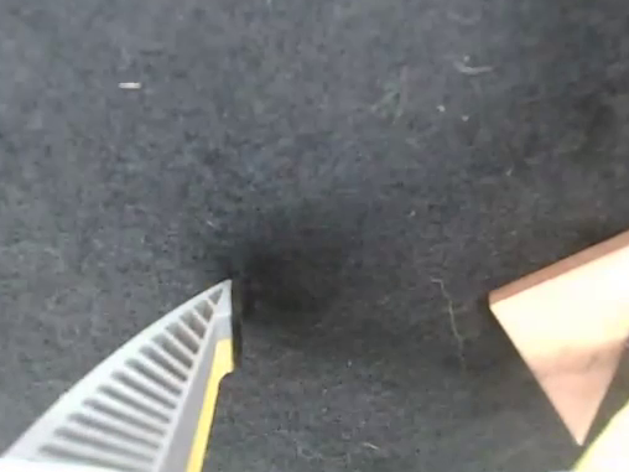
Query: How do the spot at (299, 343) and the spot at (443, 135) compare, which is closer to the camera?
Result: the spot at (443, 135)
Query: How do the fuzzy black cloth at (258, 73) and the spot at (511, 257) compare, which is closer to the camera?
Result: the fuzzy black cloth at (258, 73)
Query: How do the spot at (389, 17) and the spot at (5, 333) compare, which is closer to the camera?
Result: the spot at (389, 17)
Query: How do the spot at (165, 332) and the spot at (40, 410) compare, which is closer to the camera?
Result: the spot at (165, 332)
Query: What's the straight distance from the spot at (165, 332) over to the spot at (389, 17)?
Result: 6.6 cm
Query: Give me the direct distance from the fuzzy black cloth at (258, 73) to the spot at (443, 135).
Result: 3.4 cm
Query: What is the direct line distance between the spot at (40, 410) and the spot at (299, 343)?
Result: 7.0 cm
